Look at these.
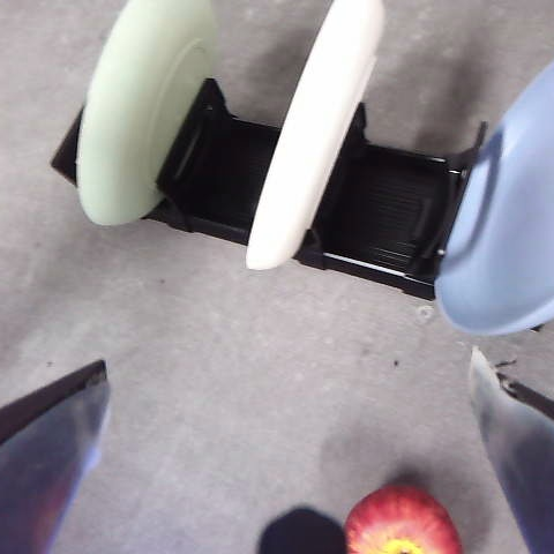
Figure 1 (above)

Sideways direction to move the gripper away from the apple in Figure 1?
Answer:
Left.
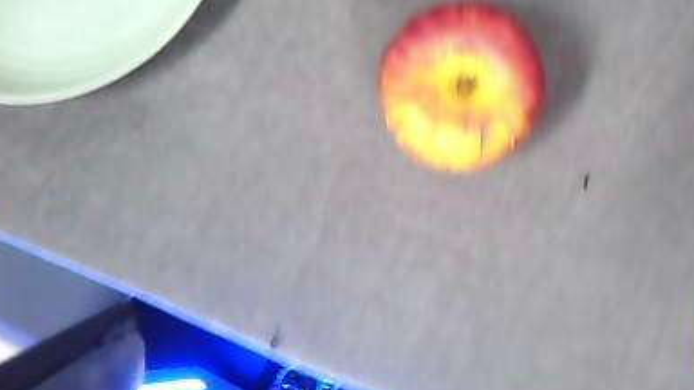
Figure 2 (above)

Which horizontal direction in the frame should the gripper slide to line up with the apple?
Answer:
Right.
